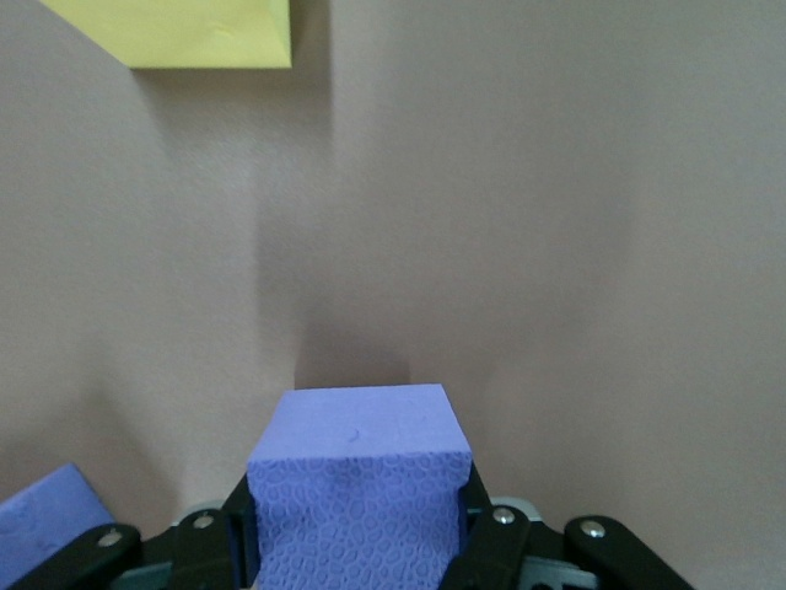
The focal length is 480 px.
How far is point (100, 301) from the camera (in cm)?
18.0
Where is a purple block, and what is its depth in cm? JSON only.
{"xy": [359, 470], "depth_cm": 12.0}
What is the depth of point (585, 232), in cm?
18.9
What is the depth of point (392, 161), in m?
0.18
